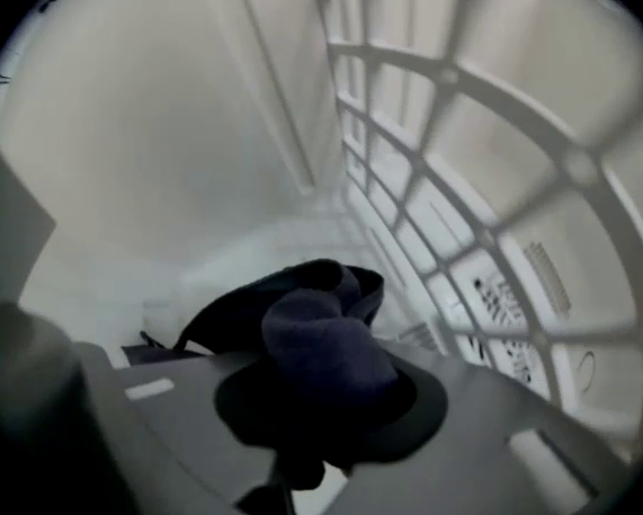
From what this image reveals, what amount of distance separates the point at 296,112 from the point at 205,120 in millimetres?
49

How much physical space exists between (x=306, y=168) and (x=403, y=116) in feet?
0.265

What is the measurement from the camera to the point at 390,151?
0.117 m

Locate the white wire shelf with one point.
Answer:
(456, 176)

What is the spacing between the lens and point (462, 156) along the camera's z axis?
0.118 metres

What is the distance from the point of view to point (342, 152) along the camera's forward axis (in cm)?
10.9

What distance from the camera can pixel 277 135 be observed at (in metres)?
0.086

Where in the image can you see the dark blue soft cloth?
[315, 340]

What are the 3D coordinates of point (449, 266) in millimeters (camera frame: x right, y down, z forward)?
(53, 4, 60)

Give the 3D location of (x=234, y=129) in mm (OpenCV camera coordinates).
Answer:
(-48, -70, 74)

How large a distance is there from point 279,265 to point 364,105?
0.110 meters

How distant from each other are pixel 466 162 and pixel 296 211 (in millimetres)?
167

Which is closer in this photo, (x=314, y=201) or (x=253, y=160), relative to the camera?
(x=253, y=160)

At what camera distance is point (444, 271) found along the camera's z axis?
0.211 feet

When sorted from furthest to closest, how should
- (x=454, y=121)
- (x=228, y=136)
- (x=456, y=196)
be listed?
(x=454, y=121)
(x=228, y=136)
(x=456, y=196)

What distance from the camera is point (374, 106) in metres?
0.057

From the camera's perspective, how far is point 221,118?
0.066m

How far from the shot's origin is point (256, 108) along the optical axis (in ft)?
0.224

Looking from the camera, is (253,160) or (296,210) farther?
(296,210)
